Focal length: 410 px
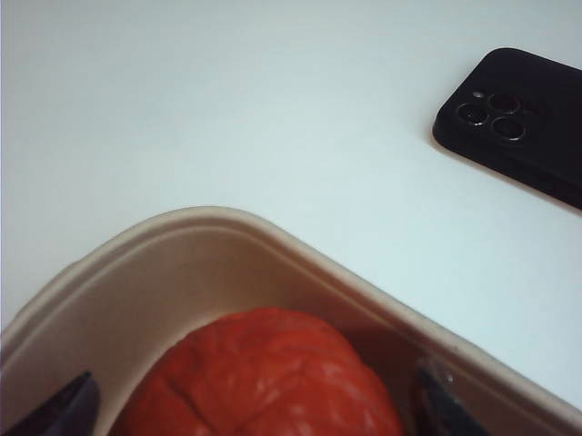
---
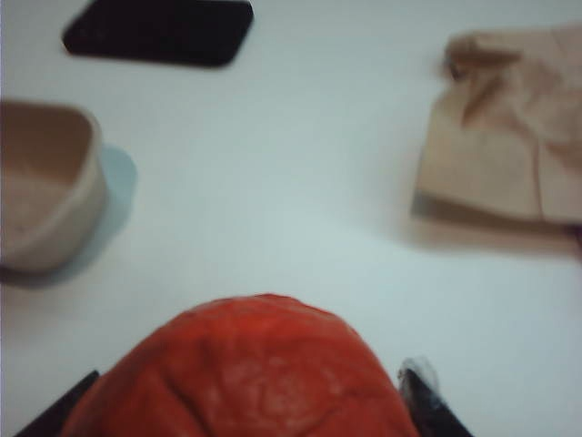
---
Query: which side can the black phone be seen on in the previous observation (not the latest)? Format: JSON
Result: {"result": "right"}
